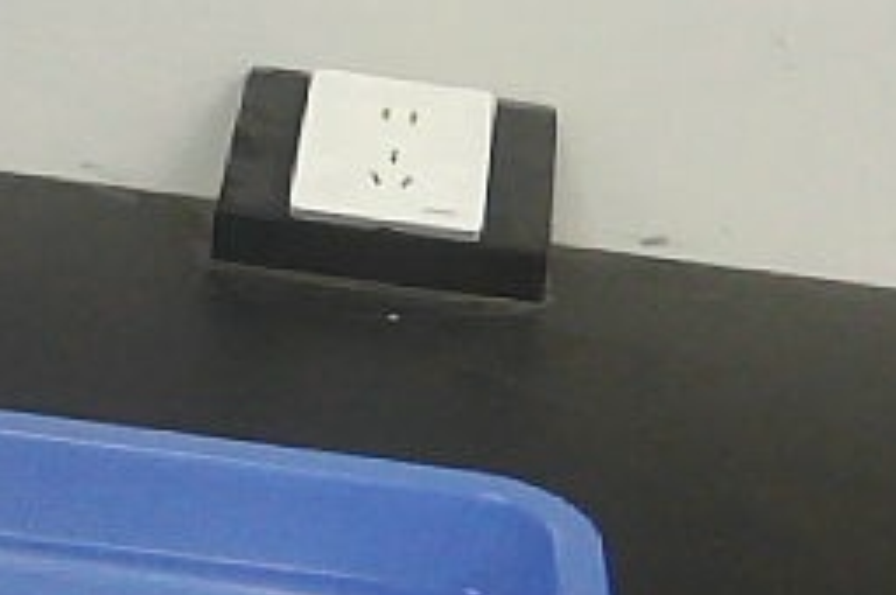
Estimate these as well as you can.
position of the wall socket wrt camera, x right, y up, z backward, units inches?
(-1.7, 3.2, -30.5)
